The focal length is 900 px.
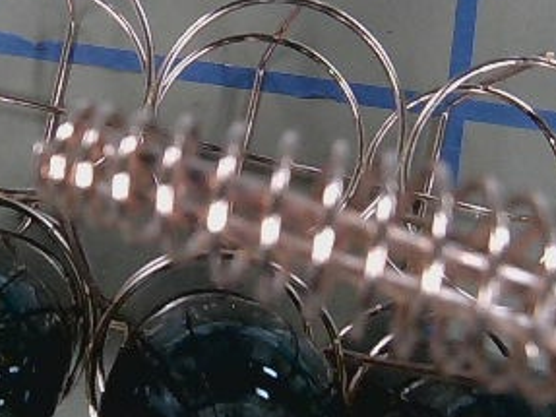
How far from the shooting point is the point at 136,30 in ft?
1.342

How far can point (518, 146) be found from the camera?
1.417 ft

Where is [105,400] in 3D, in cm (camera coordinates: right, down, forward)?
(-5.0, 5.6, 25.5)

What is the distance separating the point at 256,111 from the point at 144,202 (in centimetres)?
20.5

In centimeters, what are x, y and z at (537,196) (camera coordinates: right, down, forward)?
(12.0, -0.5, 42.7)

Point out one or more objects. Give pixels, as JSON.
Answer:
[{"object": "copper wire basket", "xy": [413, 239]}]

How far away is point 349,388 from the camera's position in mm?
321

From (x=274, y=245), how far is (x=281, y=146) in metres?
0.219

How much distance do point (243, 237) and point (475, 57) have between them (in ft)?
0.860

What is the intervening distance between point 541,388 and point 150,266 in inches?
8.11

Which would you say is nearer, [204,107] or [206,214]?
[206,214]

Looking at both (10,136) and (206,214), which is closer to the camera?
(206,214)

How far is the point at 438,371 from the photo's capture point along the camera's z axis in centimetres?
27.4

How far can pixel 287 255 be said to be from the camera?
0.201 metres

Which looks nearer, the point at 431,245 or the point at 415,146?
the point at 431,245

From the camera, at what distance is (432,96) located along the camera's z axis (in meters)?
0.406

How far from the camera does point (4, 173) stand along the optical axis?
1.301 feet

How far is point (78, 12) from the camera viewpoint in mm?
405
